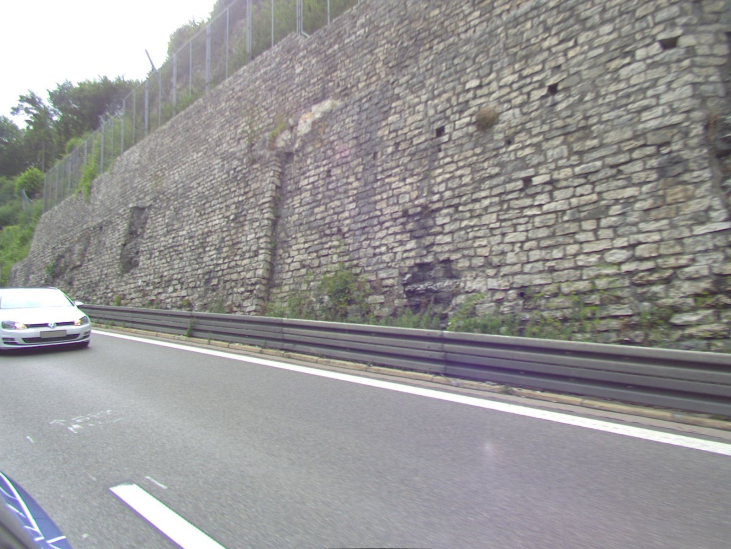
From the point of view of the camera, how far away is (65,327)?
1213 centimetres

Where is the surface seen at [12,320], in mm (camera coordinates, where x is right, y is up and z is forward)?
(-8470, -1081, 11234)

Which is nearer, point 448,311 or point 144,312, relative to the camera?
point 448,311

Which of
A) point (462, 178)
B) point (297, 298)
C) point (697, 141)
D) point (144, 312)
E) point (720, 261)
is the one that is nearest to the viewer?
point (720, 261)

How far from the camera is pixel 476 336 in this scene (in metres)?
6.48

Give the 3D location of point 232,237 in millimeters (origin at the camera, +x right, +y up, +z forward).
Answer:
(-3681, 1010, 12797)

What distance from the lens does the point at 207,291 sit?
1309 centimetres

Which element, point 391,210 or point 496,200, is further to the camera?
point 391,210

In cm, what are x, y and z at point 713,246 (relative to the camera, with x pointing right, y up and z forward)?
(439, 34, 560)

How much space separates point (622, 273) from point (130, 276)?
16.5 meters

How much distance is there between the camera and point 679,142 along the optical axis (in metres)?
6.08

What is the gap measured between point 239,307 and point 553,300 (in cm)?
797

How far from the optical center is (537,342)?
19.1 feet

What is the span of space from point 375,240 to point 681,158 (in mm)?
5449

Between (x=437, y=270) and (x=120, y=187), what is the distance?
64.8ft

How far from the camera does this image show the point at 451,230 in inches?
329

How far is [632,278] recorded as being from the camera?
6.14 metres

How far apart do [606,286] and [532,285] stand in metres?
1.10

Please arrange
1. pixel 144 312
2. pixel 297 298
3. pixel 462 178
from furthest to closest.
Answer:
pixel 144 312, pixel 297 298, pixel 462 178

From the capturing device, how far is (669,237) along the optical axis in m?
5.90

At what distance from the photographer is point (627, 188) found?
6.42 meters

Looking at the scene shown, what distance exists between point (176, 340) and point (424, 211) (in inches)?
305

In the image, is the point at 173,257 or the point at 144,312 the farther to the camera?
the point at 173,257
